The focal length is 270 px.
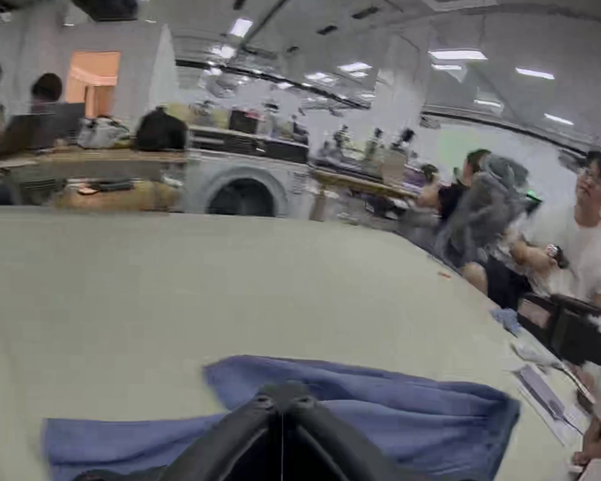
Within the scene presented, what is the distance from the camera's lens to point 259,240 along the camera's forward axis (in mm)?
761

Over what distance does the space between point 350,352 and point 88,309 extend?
0.433m

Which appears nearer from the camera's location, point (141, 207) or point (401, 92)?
point (141, 207)

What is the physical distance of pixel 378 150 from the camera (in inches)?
62.90

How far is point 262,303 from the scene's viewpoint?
0.471 m

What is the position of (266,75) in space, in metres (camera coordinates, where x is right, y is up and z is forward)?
(-0.897, 4.939, 6.950)

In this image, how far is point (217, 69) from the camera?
20.766 ft

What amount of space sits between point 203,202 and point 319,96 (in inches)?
311.08

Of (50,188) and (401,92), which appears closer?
(50,188)

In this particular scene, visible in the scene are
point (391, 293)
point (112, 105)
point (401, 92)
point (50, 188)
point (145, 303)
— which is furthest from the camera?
point (401, 92)

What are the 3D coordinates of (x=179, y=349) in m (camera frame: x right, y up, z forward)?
(-0.165, -0.148, 0.317)

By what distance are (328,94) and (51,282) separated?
8.787 m

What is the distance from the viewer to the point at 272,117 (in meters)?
1.259

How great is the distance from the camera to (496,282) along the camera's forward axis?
0.905 m

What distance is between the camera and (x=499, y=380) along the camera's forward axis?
389mm

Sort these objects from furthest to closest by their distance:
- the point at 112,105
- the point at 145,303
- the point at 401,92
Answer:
the point at 401,92, the point at 112,105, the point at 145,303

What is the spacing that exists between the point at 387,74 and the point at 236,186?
21.008ft

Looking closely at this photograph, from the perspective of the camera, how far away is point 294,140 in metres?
1.302

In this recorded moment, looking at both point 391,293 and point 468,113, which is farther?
point 468,113

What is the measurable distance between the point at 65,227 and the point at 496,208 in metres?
1.726

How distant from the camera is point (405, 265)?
850 mm

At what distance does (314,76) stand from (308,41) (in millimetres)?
1191

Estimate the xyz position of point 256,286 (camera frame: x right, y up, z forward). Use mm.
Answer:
(-87, -92, 519)
